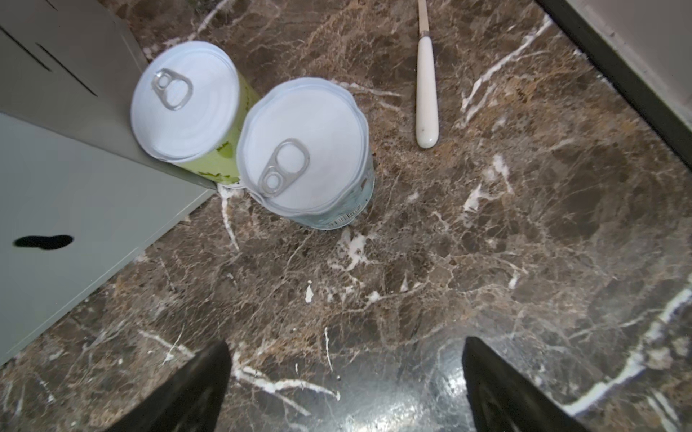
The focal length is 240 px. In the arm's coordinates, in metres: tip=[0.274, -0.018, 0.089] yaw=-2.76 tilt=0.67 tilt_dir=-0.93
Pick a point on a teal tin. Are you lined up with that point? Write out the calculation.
Teal tin: pixel (302, 150)
Spot straight below the gripper: (365, 309)
Gap right in the picture ≈ -0.026 m
Gap up in the picture ≈ 0.088 m
Picture right, in the arm's axes = (cos(yaw), sin(yaw)) = (cos(-2.76), sin(-2.76)) = (-0.928, -0.372)
Picture up, in the arm's axes = (-sin(yaw), cos(yaw)) = (0.372, -0.928)
Move = gap right * picture right + gap up * picture up = -0.026 * (-0.928, -0.372) + 0.088 * (0.372, -0.928) = (0.057, -0.072) m
Target = tip + move = (0.274, -0.018) + (0.057, -0.072) = (0.331, -0.090) m
Distance to move = sqrt(0.057^2 + (-0.072)^2) = 0.092 m
Lined up (within 0.02 m)? 0.092 >= 0.02, so no
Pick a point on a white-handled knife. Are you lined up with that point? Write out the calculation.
White-handled knife: pixel (425, 93)
Spot straight below the gripper: (365, 309)
Gap right in the picture ≈ 0.049 m
Gap up in the picture ≈ 0.145 m
Picture right, in the arm's axes = (cos(yaw), sin(yaw)) = (cos(-2.76), sin(-2.76)) = (-0.928, -0.372)
Picture up, in the arm's axes = (-sin(yaw), cos(yaw)) = (0.372, -0.928)
Move = gap right * picture right + gap up * picture up = 0.049 * (-0.928, -0.372) + 0.145 * (0.372, -0.928) = (0.008, -0.153) m
Target = tip + move = (0.274, -0.018) + (0.008, -0.153) = (0.282, -0.171) m
Distance to move = sqrt(0.008^2 + (-0.153)^2) = 0.153 m
Lined up (within 0.02 m)? 0.153 >= 0.02, so no
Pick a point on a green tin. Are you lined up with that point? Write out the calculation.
Green tin: pixel (185, 100)
Spot straight below the gripper: (365, 309)
Gap right in the picture ≈ -0.104 m
Gap up in the picture ≈ 0.126 m
Picture right, in the arm's axes = (cos(yaw), sin(yaw)) = (cos(-2.76), sin(-2.76)) = (-0.928, -0.372)
Picture up, in the arm's axes = (-sin(yaw), cos(yaw)) = (0.372, -0.928)
Move = gap right * picture right + gap up * picture up = -0.104 * (-0.928, -0.372) + 0.126 * (0.372, -0.928) = (0.143, -0.078) m
Target = tip + move = (0.274, -0.018) + (0.143, -0.078) = (0.417, -0.096) m
Distance to move = sqrt(0.143^2 + (-0.078)^2) = 0.163 m
Lined up (within 0.02 m)? 0.163 >= 0.02, so no
